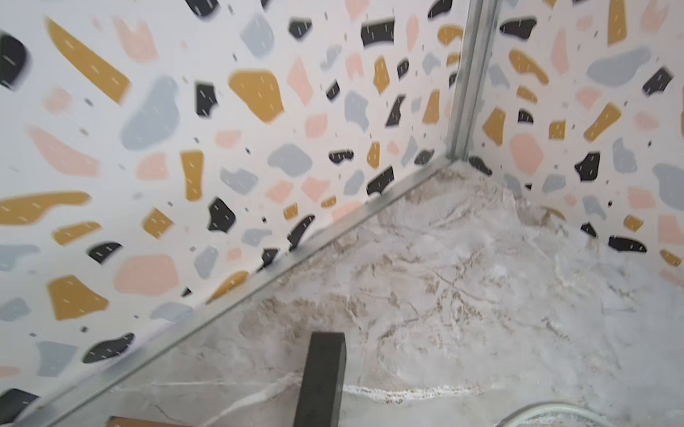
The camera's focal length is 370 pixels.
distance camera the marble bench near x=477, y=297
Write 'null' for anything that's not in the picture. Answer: 42.0 centimetres
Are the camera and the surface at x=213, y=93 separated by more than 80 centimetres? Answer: no
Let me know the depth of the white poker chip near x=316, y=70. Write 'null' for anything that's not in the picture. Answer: null
